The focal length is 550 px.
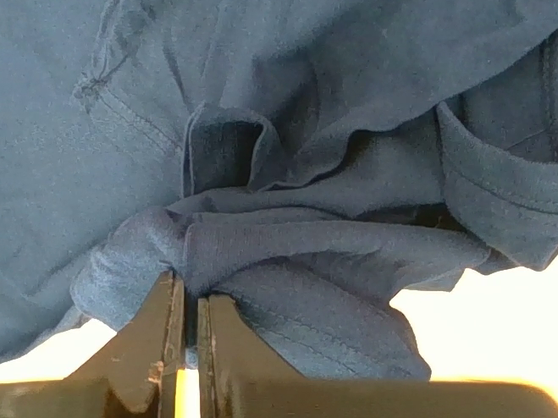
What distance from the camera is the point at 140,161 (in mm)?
270

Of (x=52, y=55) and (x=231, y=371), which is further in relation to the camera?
(x=52, y=55)

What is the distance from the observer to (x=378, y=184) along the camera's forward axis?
0.197 meters

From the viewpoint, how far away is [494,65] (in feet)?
0.640

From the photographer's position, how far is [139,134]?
0.867 ft

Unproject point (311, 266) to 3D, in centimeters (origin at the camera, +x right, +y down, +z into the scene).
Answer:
(0.8, 1.6, 15.5)

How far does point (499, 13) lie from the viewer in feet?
0.640

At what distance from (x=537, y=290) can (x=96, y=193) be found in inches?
8.43

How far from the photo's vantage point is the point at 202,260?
0.131 metres

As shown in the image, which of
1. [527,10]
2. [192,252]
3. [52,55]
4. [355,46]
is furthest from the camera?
[52,55]

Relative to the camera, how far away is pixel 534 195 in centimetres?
18.5

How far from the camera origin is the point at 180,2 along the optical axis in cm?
24.1

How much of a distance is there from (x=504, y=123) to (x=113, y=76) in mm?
171

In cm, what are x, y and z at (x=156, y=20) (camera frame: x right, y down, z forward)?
(-5.7, -8.7, 24.7)

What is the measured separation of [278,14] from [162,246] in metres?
0.131

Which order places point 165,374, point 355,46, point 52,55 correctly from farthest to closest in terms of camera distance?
point 52,55
point 355,46
point 165,374

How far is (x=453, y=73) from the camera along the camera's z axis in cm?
20.1

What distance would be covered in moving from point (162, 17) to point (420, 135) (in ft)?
0.413

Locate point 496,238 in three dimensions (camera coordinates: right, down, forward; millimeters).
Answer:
(72, 10, 197)

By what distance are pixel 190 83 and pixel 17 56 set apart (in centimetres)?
10.1

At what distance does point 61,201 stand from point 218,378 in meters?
0.246

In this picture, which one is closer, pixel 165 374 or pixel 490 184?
pixel 165 374

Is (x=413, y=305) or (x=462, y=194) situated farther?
(x=413, y=305)
